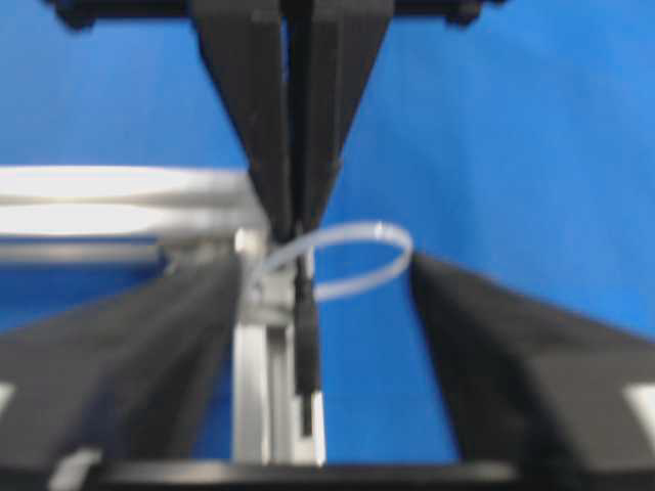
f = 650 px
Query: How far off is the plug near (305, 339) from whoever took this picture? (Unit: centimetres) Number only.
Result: 19.1
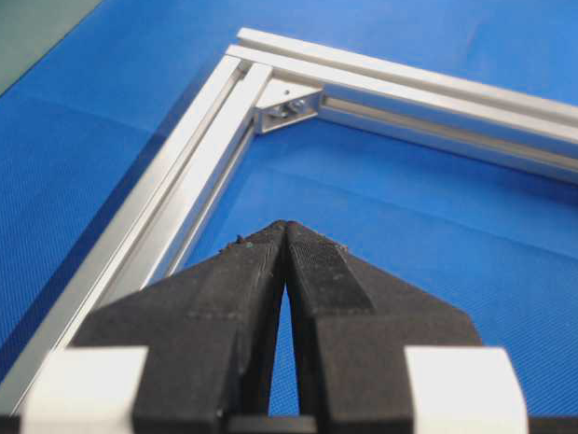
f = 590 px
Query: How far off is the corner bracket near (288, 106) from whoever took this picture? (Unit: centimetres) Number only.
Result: 27.4
